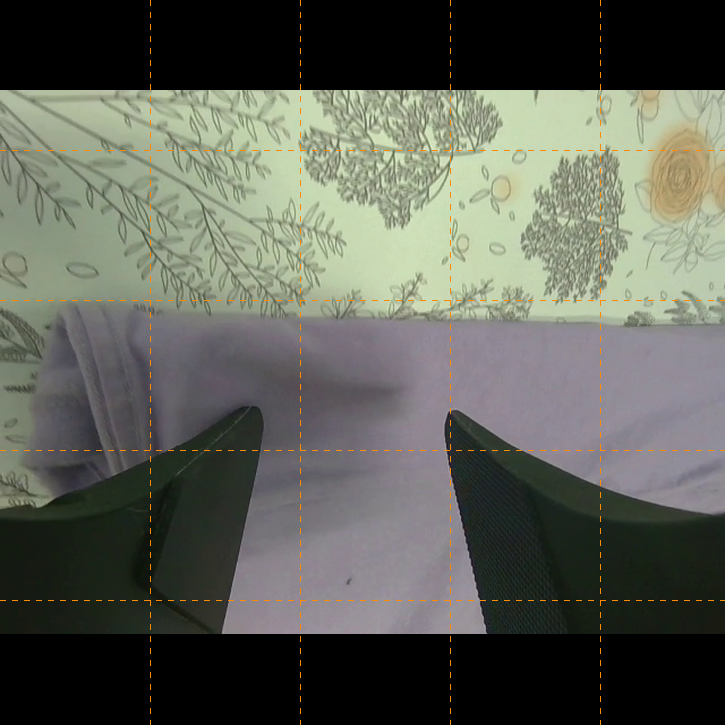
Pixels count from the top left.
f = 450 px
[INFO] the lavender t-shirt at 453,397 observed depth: 18.5 cm
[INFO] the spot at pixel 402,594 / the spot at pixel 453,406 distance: 9.0 cm
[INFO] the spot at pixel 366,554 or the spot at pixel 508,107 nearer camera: The spot at pixel 508,107
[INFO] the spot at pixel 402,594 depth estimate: 20.0 cm
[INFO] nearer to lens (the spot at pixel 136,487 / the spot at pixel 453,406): The spot at pixel 136,487
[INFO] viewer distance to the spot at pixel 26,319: 12.8 cm
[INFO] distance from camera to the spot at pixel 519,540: 8.2 cm
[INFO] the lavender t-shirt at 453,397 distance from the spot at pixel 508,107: 11.2 cm
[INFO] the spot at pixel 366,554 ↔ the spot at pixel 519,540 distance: 11.9 cm
